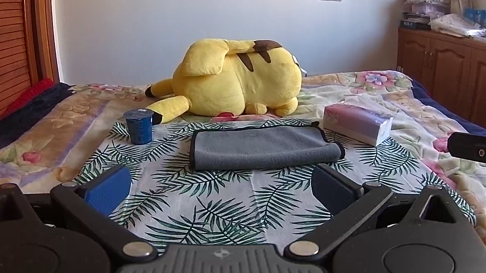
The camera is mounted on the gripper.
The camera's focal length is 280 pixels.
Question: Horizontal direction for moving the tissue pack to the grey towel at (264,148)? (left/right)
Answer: left

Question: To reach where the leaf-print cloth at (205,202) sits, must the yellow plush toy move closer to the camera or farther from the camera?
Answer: closer

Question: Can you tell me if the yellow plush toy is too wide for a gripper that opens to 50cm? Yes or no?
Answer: no

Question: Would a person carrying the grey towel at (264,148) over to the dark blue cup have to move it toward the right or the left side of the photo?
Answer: left

